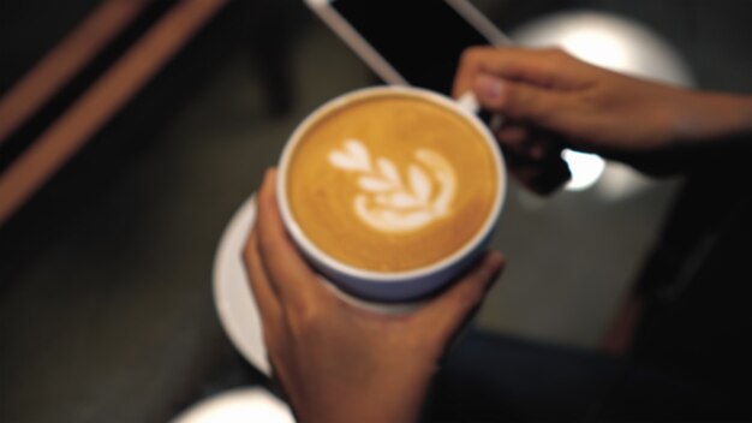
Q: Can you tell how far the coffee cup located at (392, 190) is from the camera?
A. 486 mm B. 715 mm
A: A.
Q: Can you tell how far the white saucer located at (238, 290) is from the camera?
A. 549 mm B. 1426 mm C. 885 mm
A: A.
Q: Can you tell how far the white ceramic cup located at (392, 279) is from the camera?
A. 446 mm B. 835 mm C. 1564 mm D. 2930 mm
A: A.
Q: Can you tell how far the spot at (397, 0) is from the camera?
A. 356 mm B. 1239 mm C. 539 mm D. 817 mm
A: C.
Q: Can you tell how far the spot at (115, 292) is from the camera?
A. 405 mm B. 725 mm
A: B.
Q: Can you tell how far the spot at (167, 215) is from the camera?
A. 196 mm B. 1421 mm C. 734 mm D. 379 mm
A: C.
